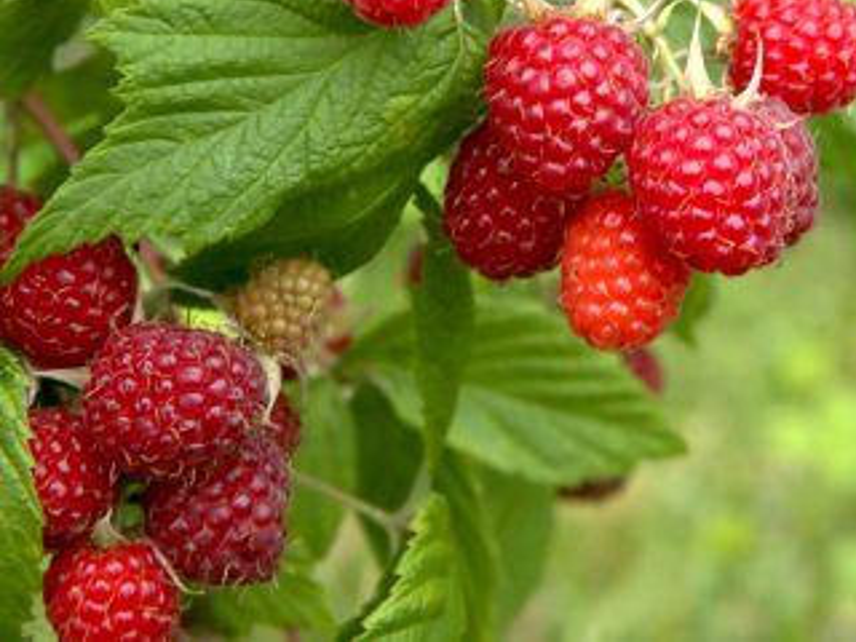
Given the raspberry at <172, 397> and the serrated leaf at <541, 402>, return the one farther from the camera.
=> the serrated leaf
How wide should I open the fingers to get around the raspberry at <172, 397> (millimetres)? A rough figure will do. Write numbers in words.
=> twenty-one millimetres
